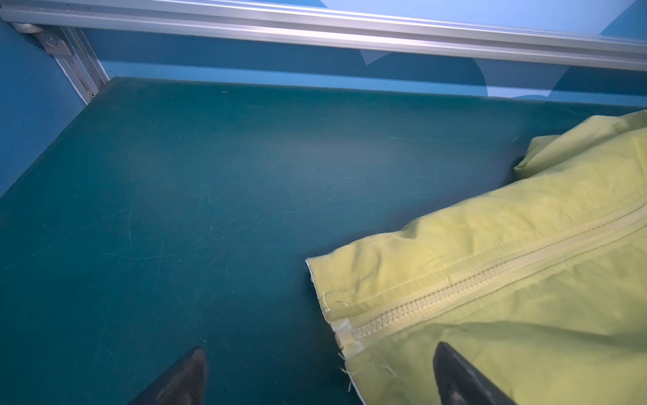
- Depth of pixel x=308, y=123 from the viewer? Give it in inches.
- Close to 11.4 in.
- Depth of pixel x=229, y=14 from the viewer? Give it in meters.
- Its depth is about 0.254 m.
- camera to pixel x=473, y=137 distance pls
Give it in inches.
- The depth is 12.0 in.
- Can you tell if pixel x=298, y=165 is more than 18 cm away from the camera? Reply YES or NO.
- YES
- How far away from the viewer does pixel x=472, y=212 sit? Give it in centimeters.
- 18.3 cm.
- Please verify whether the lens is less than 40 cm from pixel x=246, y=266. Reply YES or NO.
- YES
